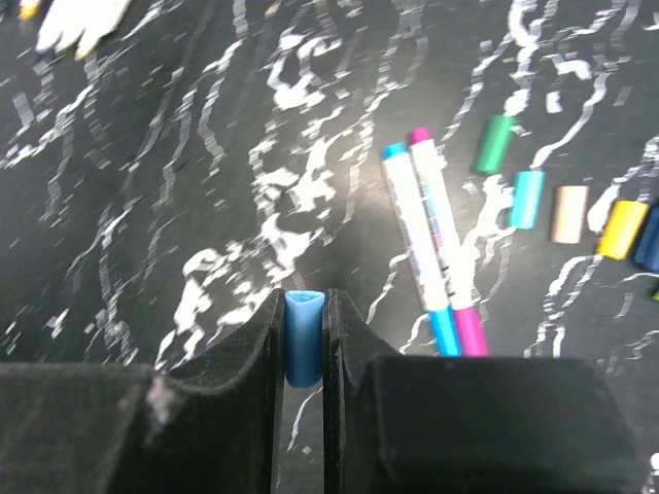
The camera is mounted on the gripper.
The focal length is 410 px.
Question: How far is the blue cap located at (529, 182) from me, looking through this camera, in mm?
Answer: 212 mm

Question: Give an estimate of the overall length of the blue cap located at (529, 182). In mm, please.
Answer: 31 mm

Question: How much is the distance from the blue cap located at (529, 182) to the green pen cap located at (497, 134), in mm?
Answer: 31 mm

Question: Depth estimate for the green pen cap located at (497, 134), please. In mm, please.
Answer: 210 mm

